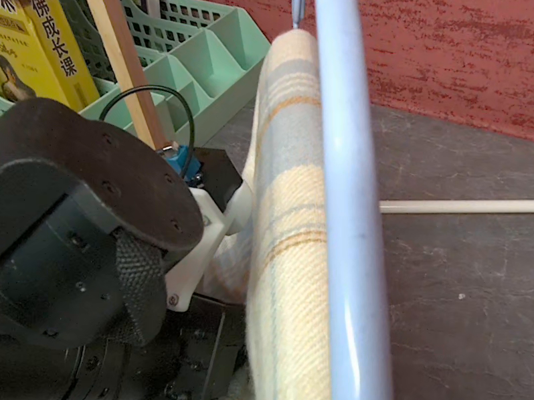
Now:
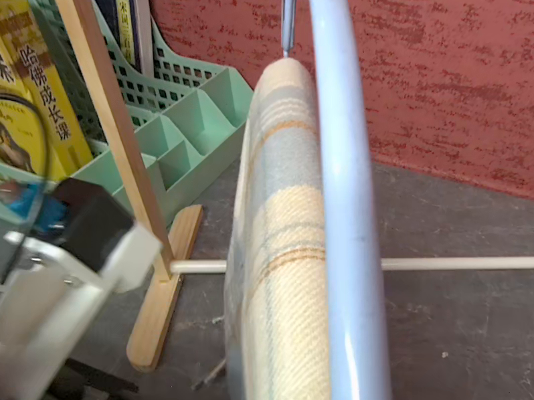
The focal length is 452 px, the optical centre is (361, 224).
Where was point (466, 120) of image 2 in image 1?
[486, 60]
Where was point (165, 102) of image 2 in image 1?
[173, 44]
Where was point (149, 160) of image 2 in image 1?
[158, 100]
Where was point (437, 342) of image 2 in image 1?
[454, 284]
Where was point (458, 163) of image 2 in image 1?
[476, 108]
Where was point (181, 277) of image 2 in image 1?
hidden
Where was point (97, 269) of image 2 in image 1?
moved
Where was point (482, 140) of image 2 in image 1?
[502, 83]
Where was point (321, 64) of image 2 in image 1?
moved
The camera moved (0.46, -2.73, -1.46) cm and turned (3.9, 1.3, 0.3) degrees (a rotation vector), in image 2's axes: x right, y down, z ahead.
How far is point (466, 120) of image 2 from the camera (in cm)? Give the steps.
Same point in image 1: (486, 60)
Lens distortion: small, but non-square pixels can throw off triangulation
Depth ~ 63.7 cm
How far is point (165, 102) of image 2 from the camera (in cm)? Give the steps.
Same point in image 1: (173, 44)
Lens distortion: small, but non-square pixels can throw off triangulation
Depth ~ 69.6 cm
